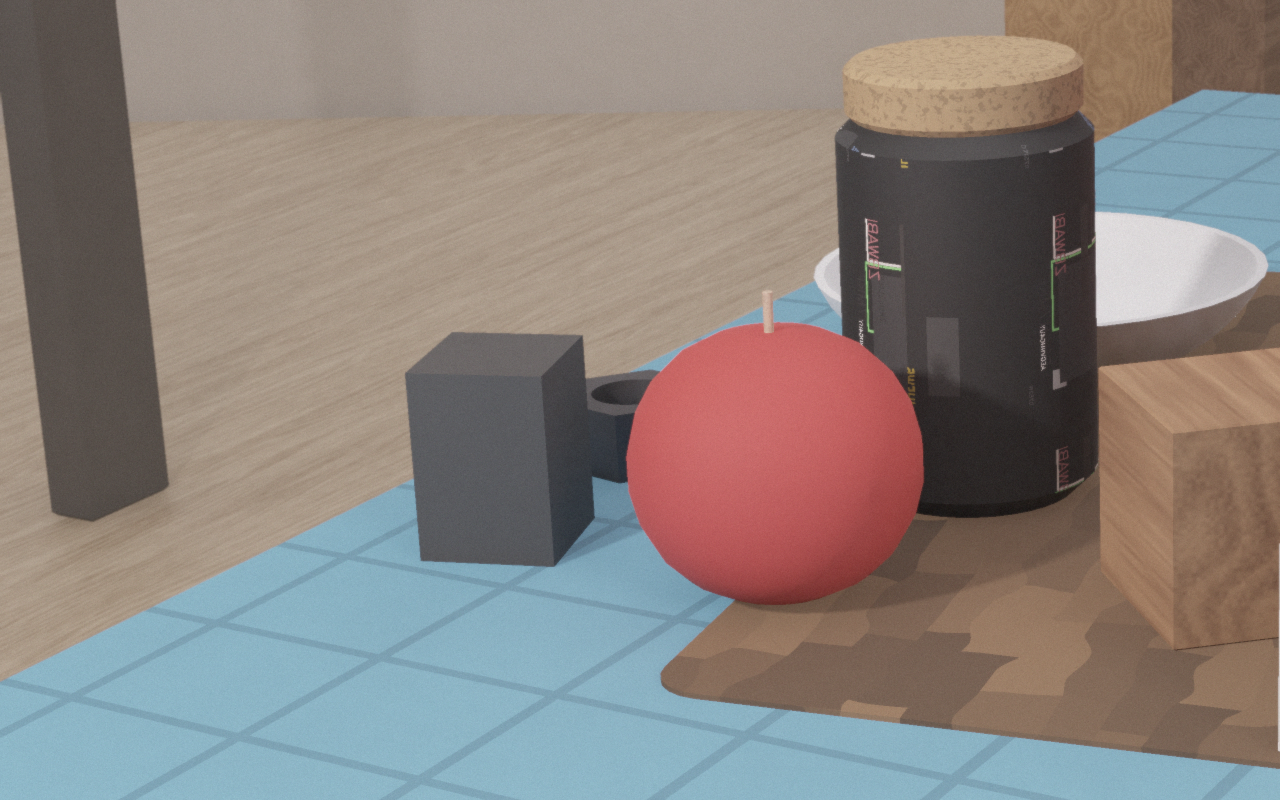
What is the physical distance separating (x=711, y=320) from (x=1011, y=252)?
8.436 feet

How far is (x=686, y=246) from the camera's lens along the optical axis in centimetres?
366.6

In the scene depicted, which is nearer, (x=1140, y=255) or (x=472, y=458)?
(x=472, y=458)

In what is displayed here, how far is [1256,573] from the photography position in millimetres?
705

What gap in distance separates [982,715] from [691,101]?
377.5 centimetres

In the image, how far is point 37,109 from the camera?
2.69 m

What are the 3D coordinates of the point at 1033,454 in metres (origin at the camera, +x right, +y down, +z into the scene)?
(0.104, 0.014, 0.794)

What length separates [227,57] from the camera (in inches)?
178.07

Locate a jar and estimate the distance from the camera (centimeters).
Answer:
(976,260), 77.5 centimeters

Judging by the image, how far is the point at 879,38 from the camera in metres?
4.34

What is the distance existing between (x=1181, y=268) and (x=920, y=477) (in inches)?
9.76

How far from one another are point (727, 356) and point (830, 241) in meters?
2.93

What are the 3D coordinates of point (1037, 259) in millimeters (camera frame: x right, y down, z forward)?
(103, -37, 778)

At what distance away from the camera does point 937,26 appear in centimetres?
432.0

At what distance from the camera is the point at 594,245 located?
3.70 m

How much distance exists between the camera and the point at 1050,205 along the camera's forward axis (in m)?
0.78

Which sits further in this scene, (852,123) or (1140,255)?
(1140,255)

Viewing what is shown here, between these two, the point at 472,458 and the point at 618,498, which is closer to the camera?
the point at 472,458
